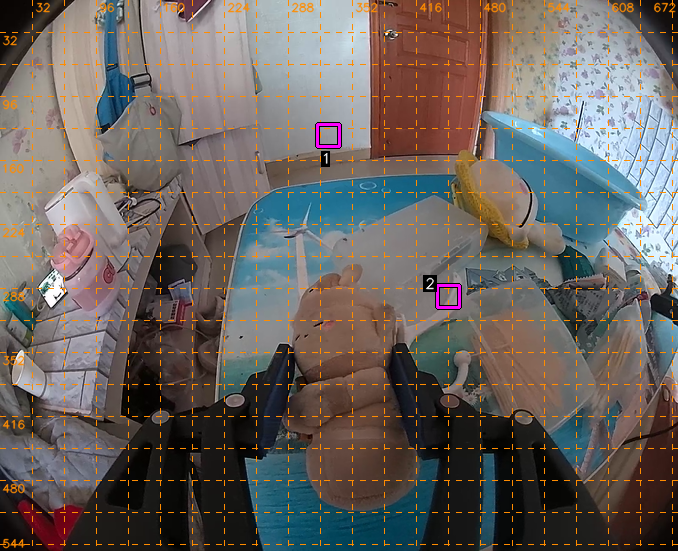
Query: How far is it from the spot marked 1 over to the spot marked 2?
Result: approx. 1576 millimetres
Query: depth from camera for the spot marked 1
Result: approx. 1431 millimetres
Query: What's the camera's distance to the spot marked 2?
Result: approx. 163 millimetres
